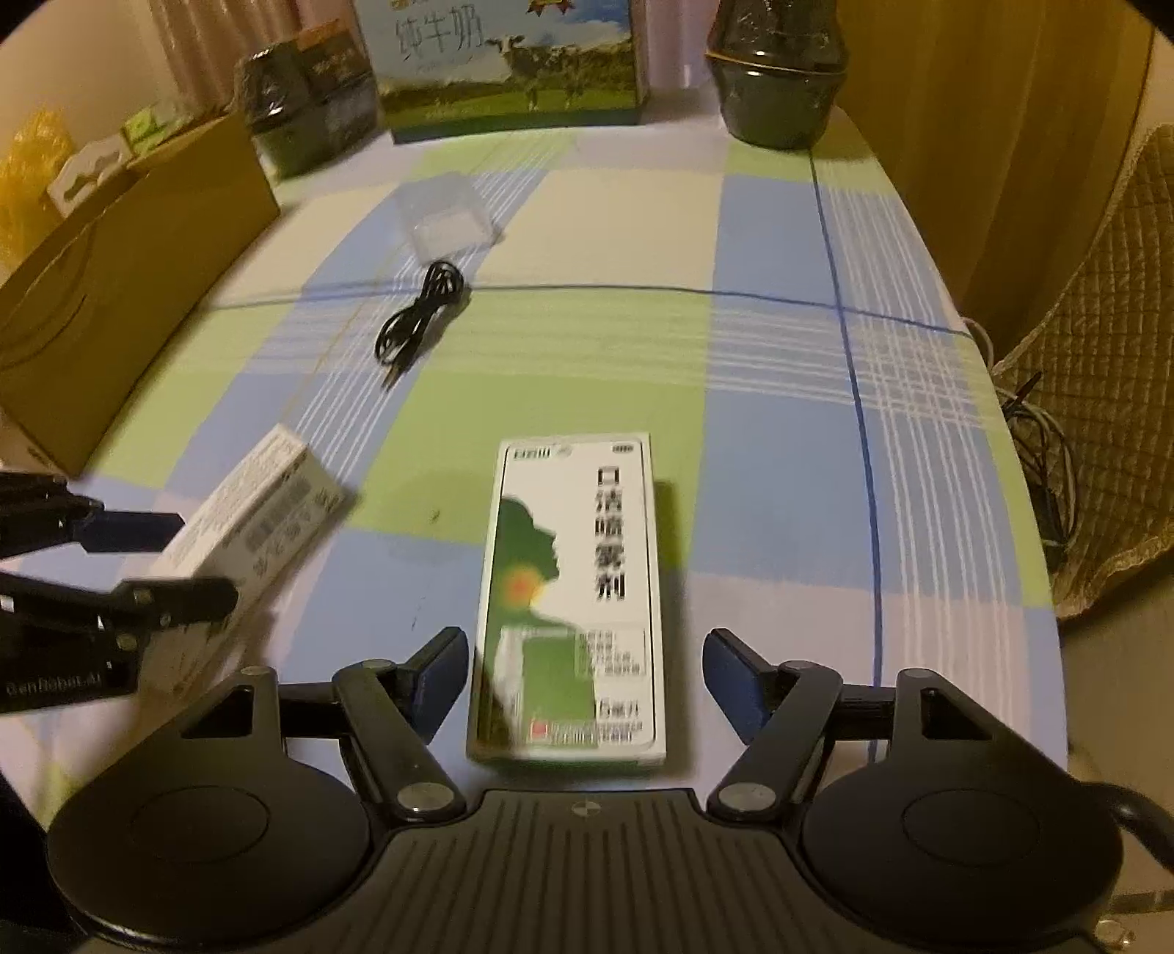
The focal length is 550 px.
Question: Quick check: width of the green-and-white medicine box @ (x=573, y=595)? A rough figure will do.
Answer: 5 cm

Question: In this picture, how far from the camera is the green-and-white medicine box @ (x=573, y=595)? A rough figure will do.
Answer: 15 cm

